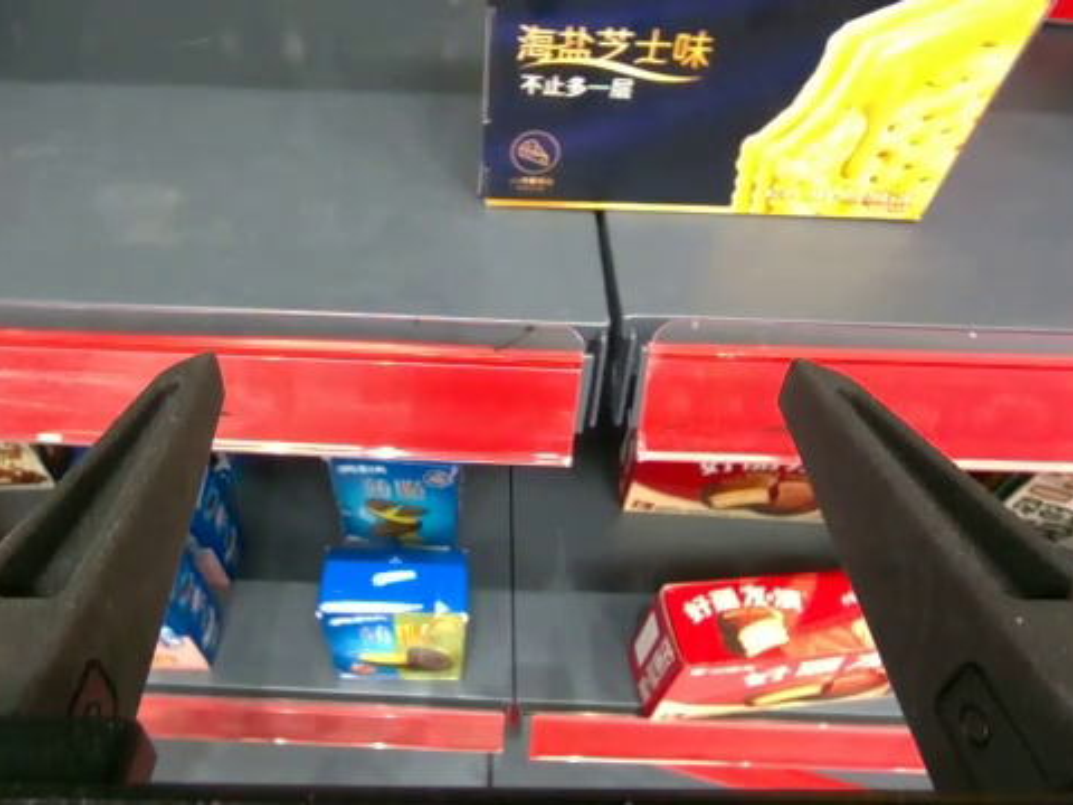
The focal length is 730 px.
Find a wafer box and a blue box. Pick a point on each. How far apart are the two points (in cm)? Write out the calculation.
Wafer box: pixel (767, 108), depth ≈ 23.6 cm
Blue box: pixel (392, 591), depth ≈ 47.1 cm
Offset across the image ≈ 26.3 cm
Depth offset = 47.1 - 23.6 = 23.5 cm
Straight-line distance = √(offset across the image² + depth offset²) = √(26.3² + 23.5²) = 35.3 cm
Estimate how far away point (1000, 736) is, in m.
0.074
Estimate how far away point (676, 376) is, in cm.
23.4
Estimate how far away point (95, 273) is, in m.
0.245
